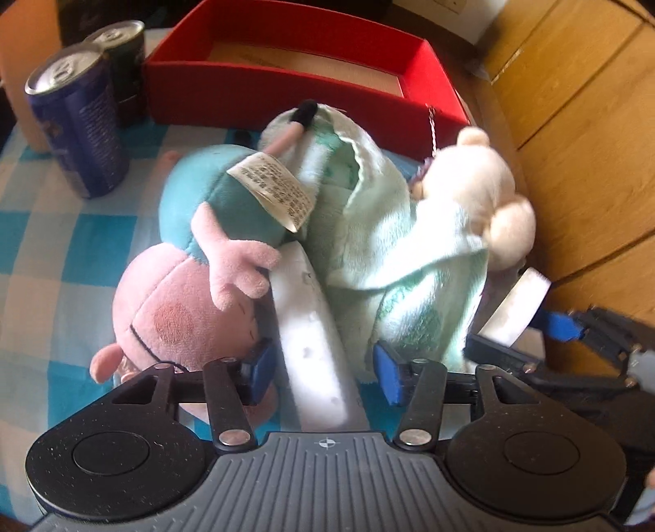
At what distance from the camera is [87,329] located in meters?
0.157

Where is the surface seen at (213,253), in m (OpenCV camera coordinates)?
(-0.047, -0.010, 0.121)

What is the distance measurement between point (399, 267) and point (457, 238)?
0.127ft

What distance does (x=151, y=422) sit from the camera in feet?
0.195

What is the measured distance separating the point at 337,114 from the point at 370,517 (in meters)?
0.203

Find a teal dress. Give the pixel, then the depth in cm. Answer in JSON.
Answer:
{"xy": [198, 188], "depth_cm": 13.0}

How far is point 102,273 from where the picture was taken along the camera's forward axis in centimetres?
17.2

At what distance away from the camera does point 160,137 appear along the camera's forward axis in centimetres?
22.0

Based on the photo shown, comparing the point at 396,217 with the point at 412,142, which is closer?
the point at 396,217

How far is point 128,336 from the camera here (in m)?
0.119

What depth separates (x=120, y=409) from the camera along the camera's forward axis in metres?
0.061

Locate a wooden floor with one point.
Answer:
(594, 164)

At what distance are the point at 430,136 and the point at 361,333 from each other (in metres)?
0.192

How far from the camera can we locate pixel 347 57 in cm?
32.4

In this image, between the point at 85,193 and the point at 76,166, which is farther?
the point at 85,193

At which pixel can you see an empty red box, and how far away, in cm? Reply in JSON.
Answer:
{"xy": [287, 78], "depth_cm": 19.1}

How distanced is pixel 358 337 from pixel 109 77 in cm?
21.7

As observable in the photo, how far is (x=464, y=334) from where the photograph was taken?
0.166 meters

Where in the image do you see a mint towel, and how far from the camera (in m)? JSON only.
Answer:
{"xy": [369, 229], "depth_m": 0.173}

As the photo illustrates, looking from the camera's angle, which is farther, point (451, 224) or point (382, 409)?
point (382, 409)

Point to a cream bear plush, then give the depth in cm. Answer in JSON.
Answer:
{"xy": [487, 192], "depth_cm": 18.8}

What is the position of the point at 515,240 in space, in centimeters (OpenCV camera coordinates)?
(14.1, -2.8, 19.5)
